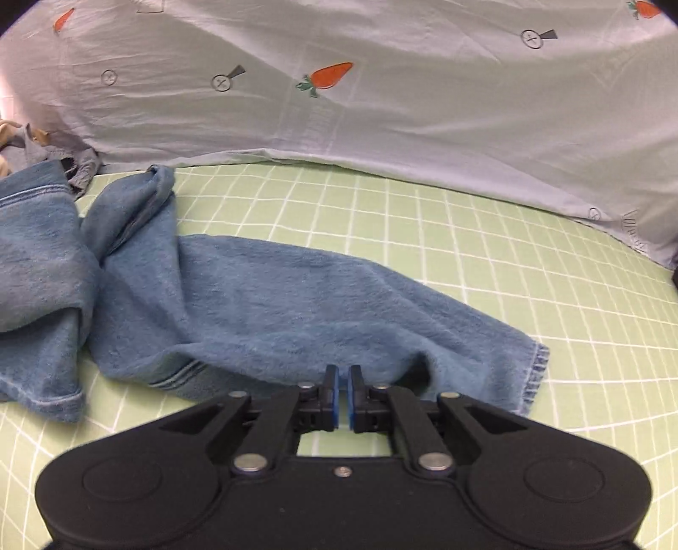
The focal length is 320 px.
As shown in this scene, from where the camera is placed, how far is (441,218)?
35.4 centimetres

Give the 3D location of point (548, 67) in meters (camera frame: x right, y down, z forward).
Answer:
(0.261, -0.289, 0.262)

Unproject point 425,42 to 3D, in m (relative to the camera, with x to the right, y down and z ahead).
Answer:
(0.094, -0.296, 0.277)

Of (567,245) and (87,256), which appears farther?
(567,245)

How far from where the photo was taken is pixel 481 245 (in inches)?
13.02

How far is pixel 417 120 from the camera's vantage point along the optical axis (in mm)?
365

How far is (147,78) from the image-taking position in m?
0.297

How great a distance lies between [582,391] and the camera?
219mm

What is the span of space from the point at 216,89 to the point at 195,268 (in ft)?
0.864

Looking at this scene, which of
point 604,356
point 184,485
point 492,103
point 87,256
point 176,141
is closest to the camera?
point 184,485

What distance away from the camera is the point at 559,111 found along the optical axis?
0.309 meters

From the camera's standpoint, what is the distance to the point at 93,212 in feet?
0.788

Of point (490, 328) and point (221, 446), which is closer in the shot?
point (221, 446)

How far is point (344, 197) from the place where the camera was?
362 millimetres

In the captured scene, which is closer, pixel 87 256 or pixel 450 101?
pixel 87 256

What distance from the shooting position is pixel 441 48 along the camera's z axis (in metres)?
0.280

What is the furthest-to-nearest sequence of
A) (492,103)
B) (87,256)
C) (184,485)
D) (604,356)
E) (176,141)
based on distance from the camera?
(176,141)
(492,103)
(604,356)
(87,256)
(184,485)

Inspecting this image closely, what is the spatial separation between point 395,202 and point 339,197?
67 millimetres

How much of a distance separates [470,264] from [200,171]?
36.9 cm

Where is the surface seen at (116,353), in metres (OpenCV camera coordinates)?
(-0.187, 0.051, 0.204)

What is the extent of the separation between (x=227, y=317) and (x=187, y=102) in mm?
327

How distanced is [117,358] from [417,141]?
0.425 m

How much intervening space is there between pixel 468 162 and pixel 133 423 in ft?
1.592
